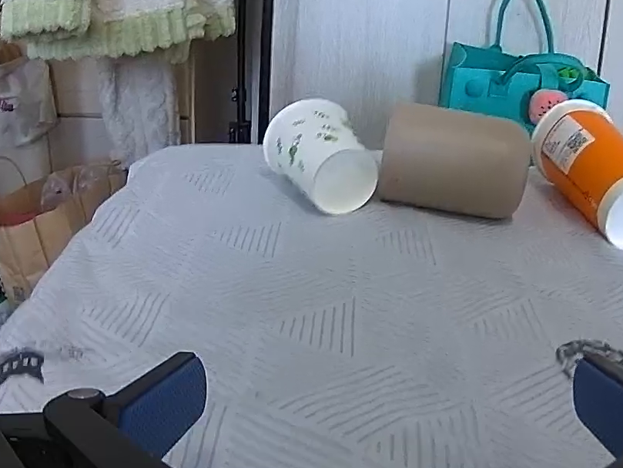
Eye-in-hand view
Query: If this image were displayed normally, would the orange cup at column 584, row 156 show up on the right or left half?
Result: right
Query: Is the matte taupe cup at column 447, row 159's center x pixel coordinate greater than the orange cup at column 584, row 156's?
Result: no
